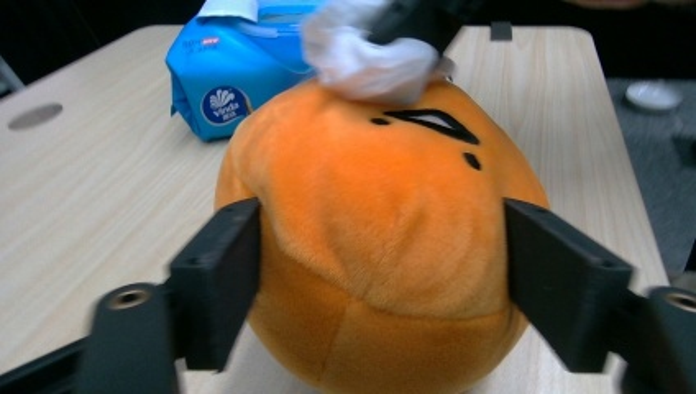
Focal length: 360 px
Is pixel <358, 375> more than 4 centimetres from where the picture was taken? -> yes
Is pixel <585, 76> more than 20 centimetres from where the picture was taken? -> yes
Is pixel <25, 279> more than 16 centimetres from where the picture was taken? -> yes
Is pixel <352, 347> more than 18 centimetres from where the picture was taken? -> no
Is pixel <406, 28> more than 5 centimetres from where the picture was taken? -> yes
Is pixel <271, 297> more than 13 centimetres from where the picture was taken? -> no
